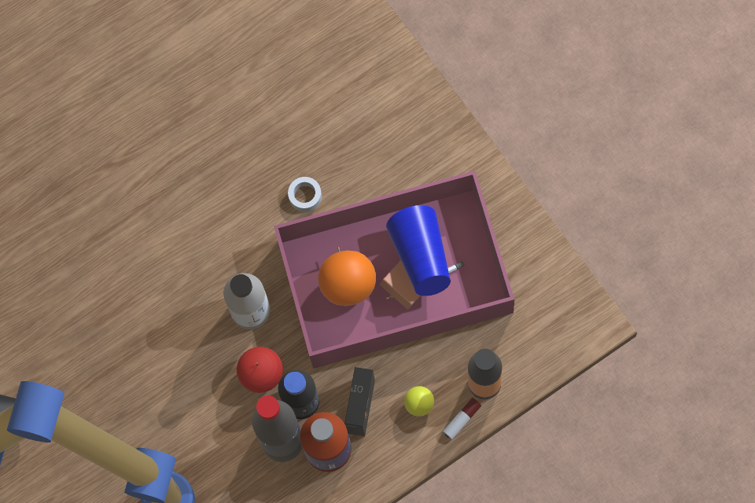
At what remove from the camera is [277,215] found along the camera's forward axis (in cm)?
319.4

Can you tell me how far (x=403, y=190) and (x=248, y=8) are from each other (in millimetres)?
403

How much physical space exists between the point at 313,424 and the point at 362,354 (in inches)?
7.77

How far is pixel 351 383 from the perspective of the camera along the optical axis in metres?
3.118

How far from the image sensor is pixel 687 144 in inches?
164.97

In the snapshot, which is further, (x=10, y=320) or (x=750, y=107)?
(x=750, y=107)

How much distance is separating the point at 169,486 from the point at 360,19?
0.793 metres

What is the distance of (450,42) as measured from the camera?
168.15 inches

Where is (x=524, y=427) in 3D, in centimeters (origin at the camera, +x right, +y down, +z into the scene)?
(27.5, 32.9, 404.6)

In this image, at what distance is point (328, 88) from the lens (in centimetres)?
324.8

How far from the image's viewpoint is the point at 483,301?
10.305ft

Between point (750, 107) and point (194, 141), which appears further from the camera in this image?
point (750, 107)

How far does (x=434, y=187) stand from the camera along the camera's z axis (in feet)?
10.264

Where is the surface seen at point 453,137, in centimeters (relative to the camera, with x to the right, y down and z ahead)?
(11.2, -16.8, 321.7)

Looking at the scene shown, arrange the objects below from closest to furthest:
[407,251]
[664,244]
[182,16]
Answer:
1. [407,251]
2. [182,16]
3. [664,244]

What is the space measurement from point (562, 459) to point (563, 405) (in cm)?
10.3

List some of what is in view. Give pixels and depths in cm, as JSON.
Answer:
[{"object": "bottle", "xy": [325, 442], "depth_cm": 297.2}]

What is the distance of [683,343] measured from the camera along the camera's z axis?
4.079 meters
